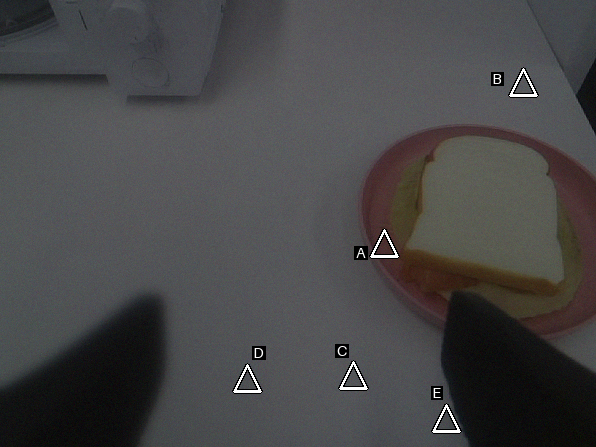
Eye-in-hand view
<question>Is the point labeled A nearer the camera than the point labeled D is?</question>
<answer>No.</answer>
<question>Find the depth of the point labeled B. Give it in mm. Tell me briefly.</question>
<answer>Maybe 550 millimetres.</answer>
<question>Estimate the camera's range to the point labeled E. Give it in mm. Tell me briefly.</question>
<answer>About 338 millimetres from the camera.</answer>
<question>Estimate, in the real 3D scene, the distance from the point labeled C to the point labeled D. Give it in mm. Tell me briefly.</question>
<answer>Best guess: 75 millimetres.</answer>
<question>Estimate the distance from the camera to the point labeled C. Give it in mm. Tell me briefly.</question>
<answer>I'd say 356 millimetres.</answer>
